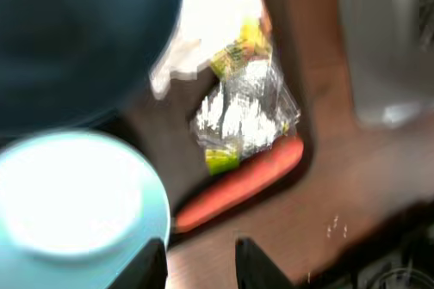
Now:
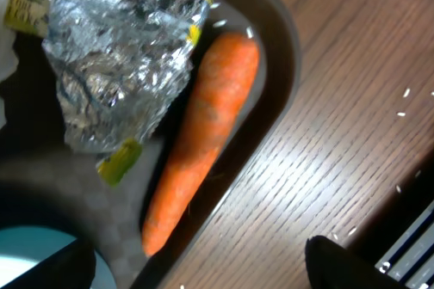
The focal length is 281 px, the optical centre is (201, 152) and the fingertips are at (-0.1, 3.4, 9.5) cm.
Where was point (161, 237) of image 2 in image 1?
[197, 216]
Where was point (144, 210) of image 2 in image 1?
[194, 193]
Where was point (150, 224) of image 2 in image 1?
[194, 205]
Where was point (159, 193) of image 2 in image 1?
[214, 190]
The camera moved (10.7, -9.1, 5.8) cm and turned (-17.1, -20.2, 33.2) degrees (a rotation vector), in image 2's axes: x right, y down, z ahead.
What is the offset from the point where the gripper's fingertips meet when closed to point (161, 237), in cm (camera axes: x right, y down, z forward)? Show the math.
In image 1: (197, 216)
Lens distortion: small
With the camera's turn undone = (197, 216) rotated by (17.1, 20.2, -33.2) degrees = (308, 98)
Shift in x = 308 - 161 = 147 px
Pixels from centre = 308 - 201 = 107 px
Depth = (focal length * move right - pixels from centre * move ahead) / shift = (281 * 10.7 - 107 * 5.8) / 147 = (3006.7 - 620.6) / 147 = 2386.1 / 147 = 16.2 cm
Right of the camera = (x - centre x) * depth / focal length = (161 - 201) * 16.2 / 281 = -2.3 cm
Down from the camera = (y - centre y) * depth / focal length = (237 - 152) * 16.2 / 281 = 4.9 cm
Offset = (right, down, depth) - fingertips = (-2.3, 4.9, 16.2) - (-0.1, 3.4, 9.5) = (-2.2, 1.5, 6.7) cm
Between the fingers? no
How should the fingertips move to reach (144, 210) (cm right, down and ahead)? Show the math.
In image 1: (194, 193)
Lens distortion: small
With the camera's turn undone = (194, 193) rotated by (17.1, 20.2, -33.2) degrees = (292, 79)
Shift in x = 292 - 144 = 148 px
Pixels from centre = 292 - 201 = 91 px
Depth = (focal length * move right - pixels from centre * move ahead) / shift = (281 * 10.7 - 91 * 5.8) / 148 = (3006.7 - 527.8) / 148 = 2478.9 / 148 = 16.7 cm
Right of the camera = (x - centre x) * depth / focal length = (144 - 201) * 16.7 / 281 = -3.4 cm
Down from the camera = (y - centre y) * depth / focal length = (210 - 152) * 16.7 / 281 = 3.4 cm
Offset = (right, down, depth) - fingertips = (-3.4, 3.4, 16.7) - (-0.1, 3.4, 9.5) = (-3.3, 0.0, 7.2) cm
Between the fingers? no
